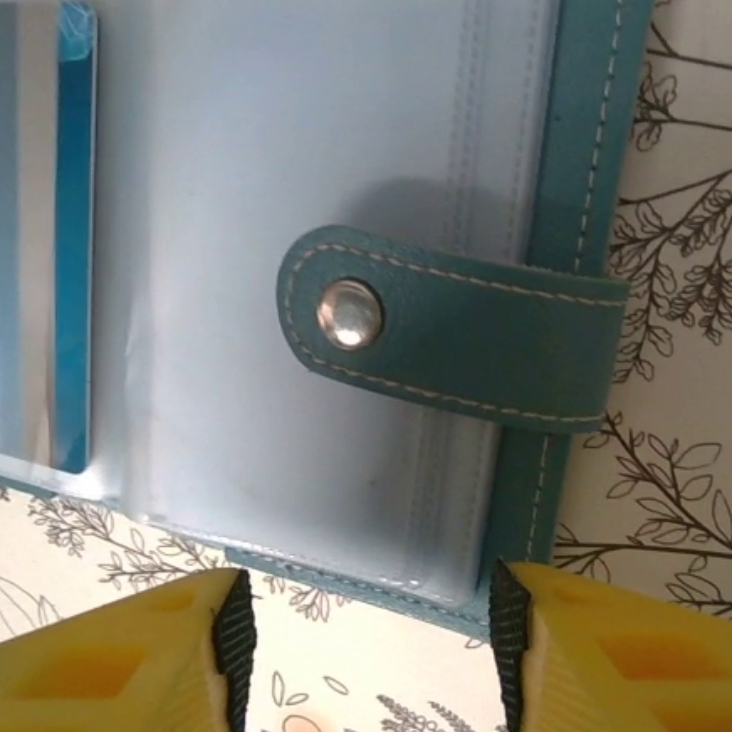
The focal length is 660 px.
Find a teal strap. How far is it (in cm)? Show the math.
Pixel: (506, 345)
Opposite edges: (280, 297), (614, 363)
Size in pixels = sqrt((614 - 280)^2 + (363 - 297)^2) = 340 px
Physical size: about 4.9 cm
Distance = focal length * physical size / size in pixels = 660 * 4.9 / 340 = 9.5 cm
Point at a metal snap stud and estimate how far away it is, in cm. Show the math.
Pixel: (350, 308)
Opposite edges: (350, 279), (350, 350)
Size in pixels = 350 - 279 = 71 px
Physical size: about 1.0 cm
Distance = focal length * physical size / size in pixels = 660 * 1.0 / 71 = 9.3 cm
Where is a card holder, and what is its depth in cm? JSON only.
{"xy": [361, 123], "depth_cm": 9.6}
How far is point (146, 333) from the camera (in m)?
0.118
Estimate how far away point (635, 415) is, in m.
0.098
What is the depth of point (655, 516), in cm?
10.0
